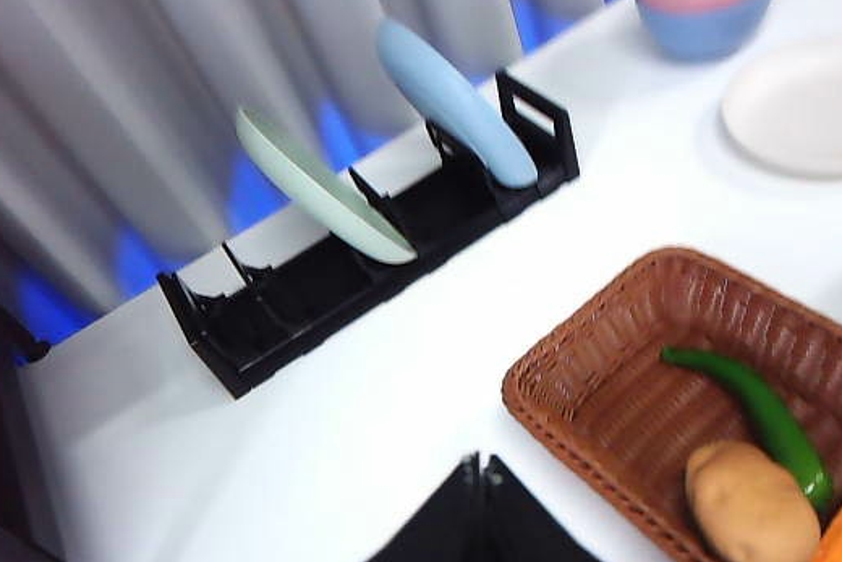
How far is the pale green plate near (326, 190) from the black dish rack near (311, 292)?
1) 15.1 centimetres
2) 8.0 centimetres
1)
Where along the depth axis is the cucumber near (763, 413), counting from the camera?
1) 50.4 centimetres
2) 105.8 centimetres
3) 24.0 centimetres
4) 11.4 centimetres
1)
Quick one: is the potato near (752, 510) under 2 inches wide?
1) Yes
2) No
2)
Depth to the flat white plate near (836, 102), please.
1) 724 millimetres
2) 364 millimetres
1)
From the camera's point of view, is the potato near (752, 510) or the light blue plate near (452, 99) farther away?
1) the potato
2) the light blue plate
2)
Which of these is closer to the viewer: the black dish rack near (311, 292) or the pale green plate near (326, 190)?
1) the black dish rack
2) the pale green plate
2)
